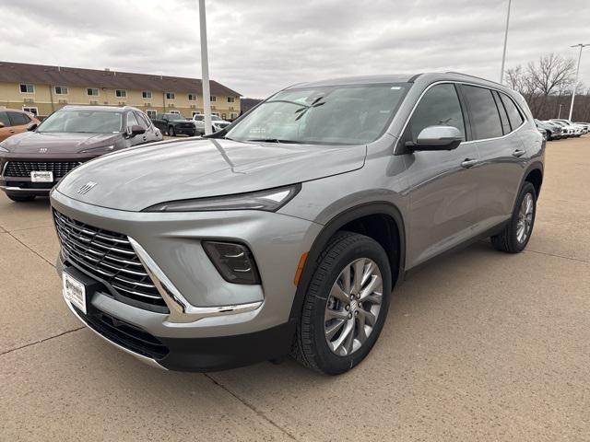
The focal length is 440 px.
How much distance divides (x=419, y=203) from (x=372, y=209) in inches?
21.8

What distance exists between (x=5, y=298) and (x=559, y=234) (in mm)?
6127

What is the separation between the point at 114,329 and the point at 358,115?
202cm

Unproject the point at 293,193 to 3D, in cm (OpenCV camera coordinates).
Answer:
(-1, -13, 208)

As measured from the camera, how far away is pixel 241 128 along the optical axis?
3.66m

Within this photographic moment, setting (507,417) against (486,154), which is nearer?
(507,417)

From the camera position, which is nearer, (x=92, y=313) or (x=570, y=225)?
(x=92, y=313)

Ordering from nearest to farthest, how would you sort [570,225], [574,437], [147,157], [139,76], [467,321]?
[574,437] → [147,157] → [467,321] → [570,225] → [139,76]

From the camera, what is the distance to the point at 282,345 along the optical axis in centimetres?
211

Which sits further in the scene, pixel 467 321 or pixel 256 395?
pixel 467 321

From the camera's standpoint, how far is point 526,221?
4.86 metres

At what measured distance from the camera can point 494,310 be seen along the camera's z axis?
11.1ft

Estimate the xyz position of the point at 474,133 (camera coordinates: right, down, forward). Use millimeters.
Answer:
(1469, -714, 3635)

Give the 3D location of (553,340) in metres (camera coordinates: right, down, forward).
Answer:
(1.72, 0.79, 2.94)

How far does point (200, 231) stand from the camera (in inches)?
73.4

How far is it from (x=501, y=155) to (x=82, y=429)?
368cm

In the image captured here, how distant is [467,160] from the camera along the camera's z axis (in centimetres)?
337

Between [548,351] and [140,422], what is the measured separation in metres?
2.44

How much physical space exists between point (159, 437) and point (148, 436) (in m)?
0.06

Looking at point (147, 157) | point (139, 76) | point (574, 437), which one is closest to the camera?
point (574, 437)

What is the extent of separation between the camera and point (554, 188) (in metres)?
9.77

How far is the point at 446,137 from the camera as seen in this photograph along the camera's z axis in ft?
8.68

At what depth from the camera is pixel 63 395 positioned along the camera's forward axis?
92.5 inches
